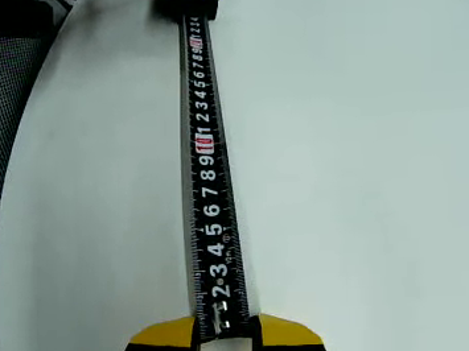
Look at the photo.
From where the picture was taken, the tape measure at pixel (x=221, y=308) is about 4.3 in away.
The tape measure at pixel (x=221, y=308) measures 0.9 in across.
